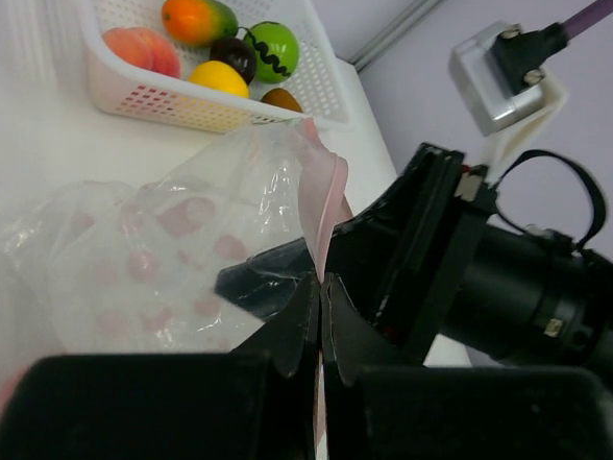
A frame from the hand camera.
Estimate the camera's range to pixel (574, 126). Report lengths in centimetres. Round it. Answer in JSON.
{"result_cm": 63}
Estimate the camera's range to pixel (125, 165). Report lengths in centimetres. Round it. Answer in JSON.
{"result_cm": 42}
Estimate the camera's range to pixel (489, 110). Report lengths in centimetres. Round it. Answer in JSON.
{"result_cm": 16}
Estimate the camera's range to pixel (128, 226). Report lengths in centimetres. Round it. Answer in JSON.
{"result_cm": 35}
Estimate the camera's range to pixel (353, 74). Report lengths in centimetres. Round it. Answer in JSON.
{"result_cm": 87}
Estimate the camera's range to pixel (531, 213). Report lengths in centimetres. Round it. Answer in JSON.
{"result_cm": 67}
